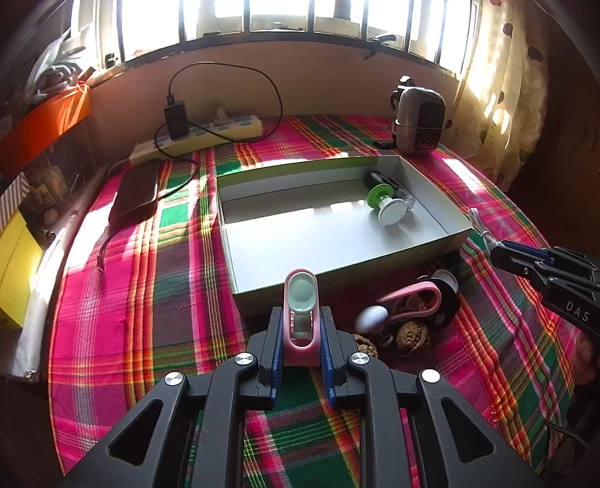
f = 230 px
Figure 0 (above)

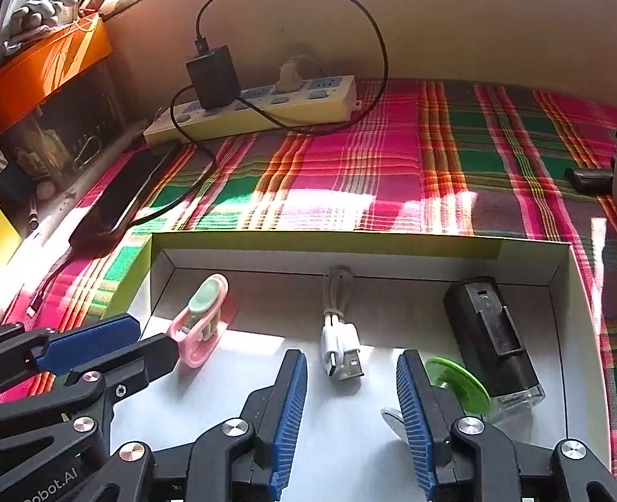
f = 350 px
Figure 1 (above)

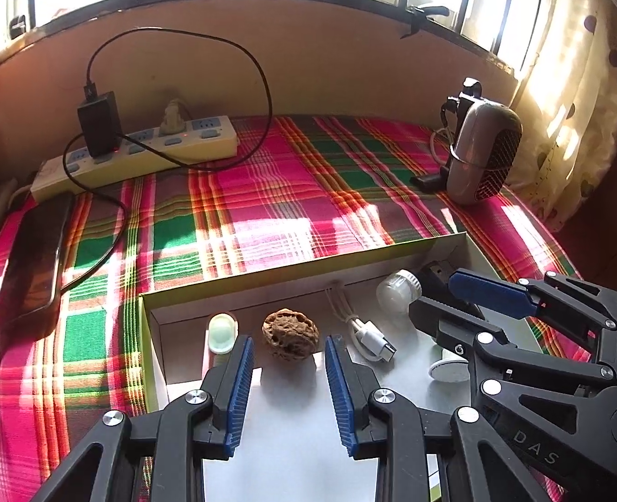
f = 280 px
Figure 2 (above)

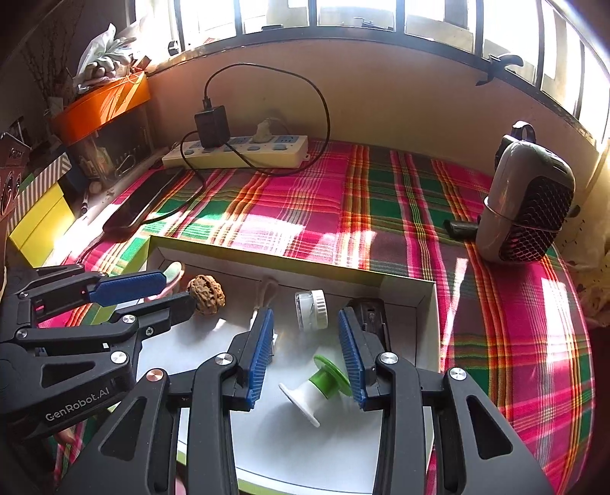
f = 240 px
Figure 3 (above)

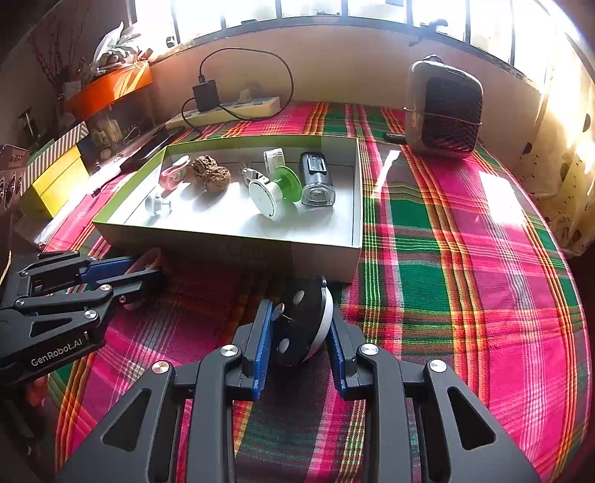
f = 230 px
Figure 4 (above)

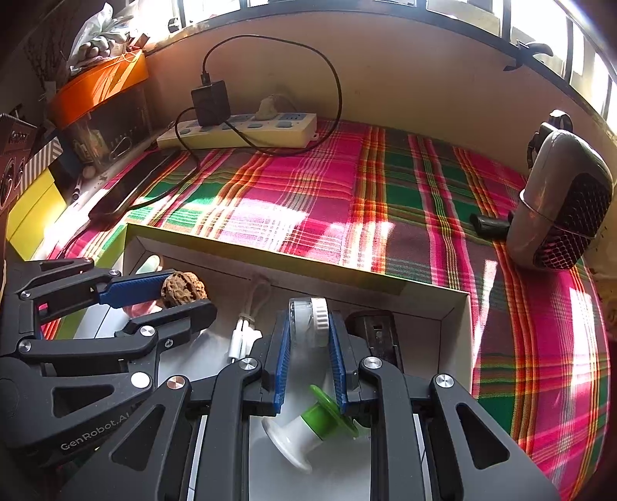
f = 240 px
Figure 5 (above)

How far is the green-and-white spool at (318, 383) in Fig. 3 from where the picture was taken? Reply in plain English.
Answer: About 11.4 centimetres from the camera.
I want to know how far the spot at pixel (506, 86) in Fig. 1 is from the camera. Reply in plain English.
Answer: 34.5 centimetres, roughly.
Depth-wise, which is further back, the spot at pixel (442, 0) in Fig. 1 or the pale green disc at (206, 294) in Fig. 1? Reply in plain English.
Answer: The spot at pixel (442, 0) in Fig. 1 lies farther out.
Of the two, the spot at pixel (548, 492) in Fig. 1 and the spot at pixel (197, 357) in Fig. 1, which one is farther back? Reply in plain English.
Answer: The farther one is the spot at pixel (197, 357) in Fig. 1.
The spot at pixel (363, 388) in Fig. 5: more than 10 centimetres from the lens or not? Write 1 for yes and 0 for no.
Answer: 0
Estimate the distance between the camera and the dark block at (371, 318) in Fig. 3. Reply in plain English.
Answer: Looks like 14.3 centimetres.
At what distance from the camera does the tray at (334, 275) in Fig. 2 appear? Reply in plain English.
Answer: Looks like 18.1 centimetres.
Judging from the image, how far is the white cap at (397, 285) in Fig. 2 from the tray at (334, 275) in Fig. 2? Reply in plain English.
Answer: Around 4.2 centimetres.
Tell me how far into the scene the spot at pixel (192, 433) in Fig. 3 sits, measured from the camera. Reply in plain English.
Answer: The camera is 4.3 centimetres from the spot at pixel (192, 433) in Fig. 3.
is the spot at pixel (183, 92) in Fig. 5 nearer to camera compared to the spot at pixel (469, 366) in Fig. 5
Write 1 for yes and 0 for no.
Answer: 0
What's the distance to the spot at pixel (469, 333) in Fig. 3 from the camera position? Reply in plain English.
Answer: 14.9 centimetres from the camera.
